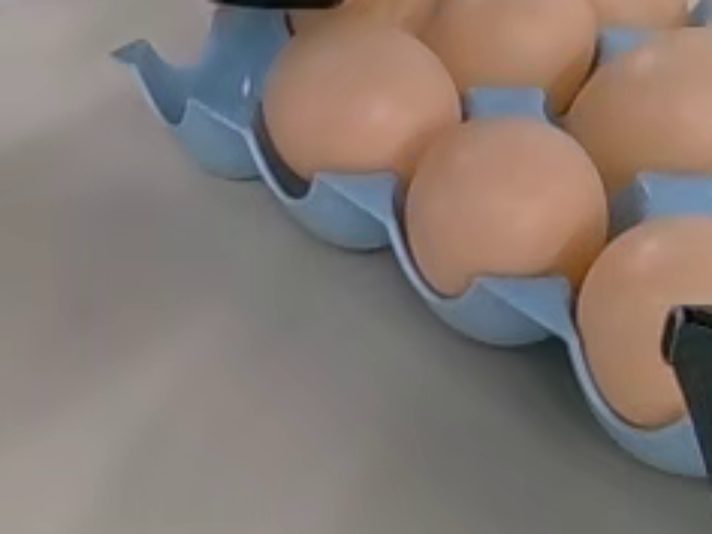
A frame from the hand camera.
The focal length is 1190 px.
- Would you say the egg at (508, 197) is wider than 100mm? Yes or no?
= no
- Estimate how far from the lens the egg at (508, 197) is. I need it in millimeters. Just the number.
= 244
